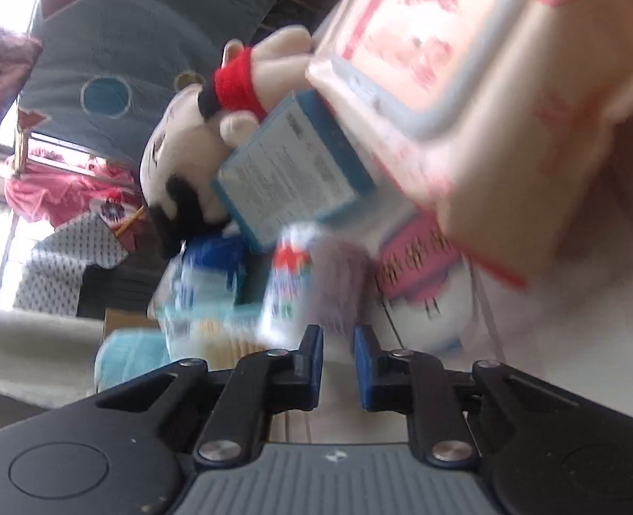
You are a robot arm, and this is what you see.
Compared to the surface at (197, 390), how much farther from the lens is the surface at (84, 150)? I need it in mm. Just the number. 1497
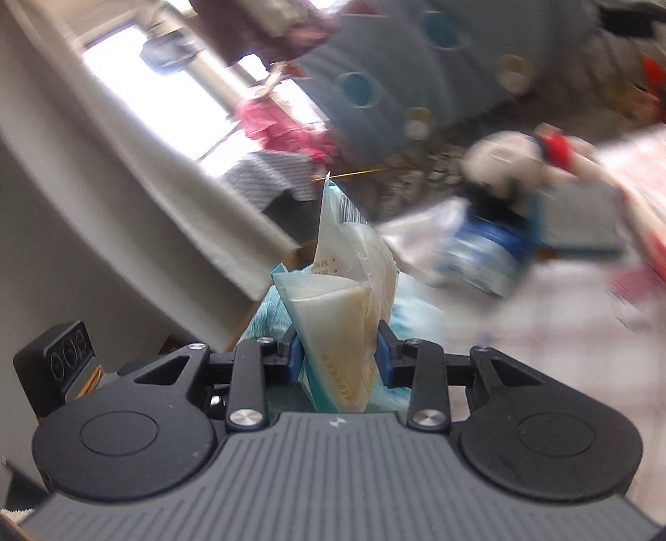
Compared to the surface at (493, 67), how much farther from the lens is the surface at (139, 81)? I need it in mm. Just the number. 468
